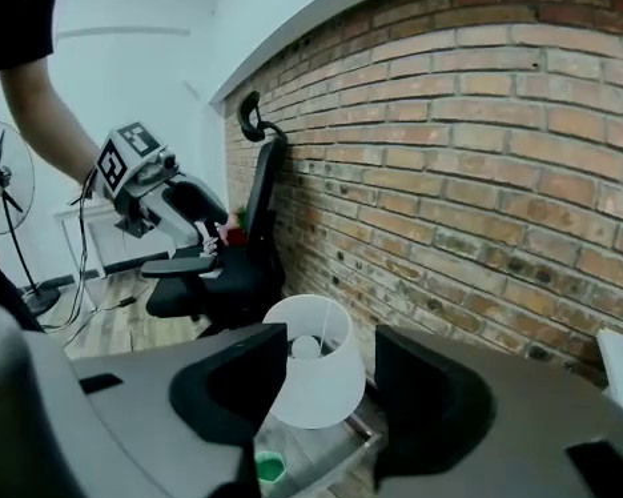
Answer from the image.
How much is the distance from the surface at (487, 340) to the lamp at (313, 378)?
43.1 centimeters
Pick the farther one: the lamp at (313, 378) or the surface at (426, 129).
The surface at (426, 129)
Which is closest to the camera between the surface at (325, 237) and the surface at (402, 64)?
The surface at (402, 64)
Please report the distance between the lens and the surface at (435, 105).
33.6 centimeters
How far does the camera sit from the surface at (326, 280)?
83.9 centimeters
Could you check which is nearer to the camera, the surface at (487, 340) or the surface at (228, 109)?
The surface at (487, 340)
